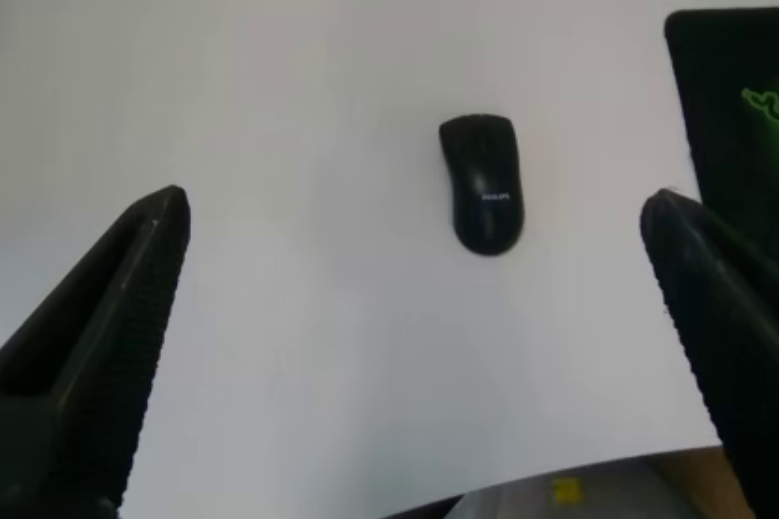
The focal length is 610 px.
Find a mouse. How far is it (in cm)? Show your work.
Position in the image: (479, 140)
Endpoints: (474, 114), (495, 254)
Span in pixels = sqrt((495 - 474)^2 + (254 - 114)^2) = 142 px
Actual span ≈ 11.0 cm
Distance = focal length * actual span / span in pixels = 610 * 11.0 / 142 = 47.3 cm
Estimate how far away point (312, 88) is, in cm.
49.7
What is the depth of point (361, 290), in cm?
45.6
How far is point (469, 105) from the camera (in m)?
0.501
